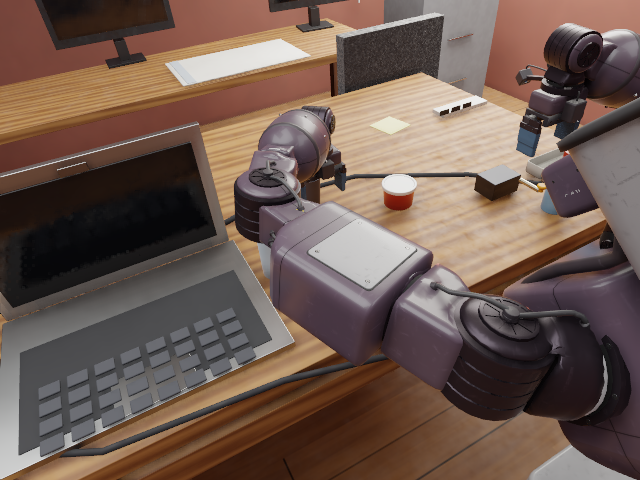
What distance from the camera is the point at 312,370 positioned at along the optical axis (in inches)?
30.24

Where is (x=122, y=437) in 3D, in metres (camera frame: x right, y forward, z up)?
(-0.319, 0.704, -0.319)

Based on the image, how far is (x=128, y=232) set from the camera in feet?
2.967

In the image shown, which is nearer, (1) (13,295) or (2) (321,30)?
(1) (13,295)

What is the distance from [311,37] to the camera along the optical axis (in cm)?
226.2

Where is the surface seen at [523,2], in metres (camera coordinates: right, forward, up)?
(1.421, 3.041, 1.658)

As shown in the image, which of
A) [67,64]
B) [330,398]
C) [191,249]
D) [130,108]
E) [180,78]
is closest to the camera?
[330,398]

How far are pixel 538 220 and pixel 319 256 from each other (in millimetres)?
772

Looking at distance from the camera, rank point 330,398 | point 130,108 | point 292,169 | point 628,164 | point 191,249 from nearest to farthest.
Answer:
point 628,164 → point 292,169 → point 330,398 → point 191,249 → point 130,108

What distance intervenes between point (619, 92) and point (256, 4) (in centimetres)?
286.9

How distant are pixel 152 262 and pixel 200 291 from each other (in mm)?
148

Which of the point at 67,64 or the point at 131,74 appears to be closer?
the point at 131,74

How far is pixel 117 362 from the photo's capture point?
0.795 m

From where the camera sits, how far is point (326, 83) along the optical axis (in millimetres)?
3680

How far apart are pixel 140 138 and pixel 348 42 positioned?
3.597 ft

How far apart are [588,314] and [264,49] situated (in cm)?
204.0

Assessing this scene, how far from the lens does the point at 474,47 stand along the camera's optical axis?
9.392 feet

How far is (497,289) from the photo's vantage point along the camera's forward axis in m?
0.966

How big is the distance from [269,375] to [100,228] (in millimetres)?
448

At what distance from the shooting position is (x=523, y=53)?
3.181 metres

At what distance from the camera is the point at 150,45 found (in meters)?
2.904

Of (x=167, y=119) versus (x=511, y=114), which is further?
(x=167, y=119)

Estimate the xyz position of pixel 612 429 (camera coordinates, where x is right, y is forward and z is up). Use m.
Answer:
(0.307, 0.457, -0.199)
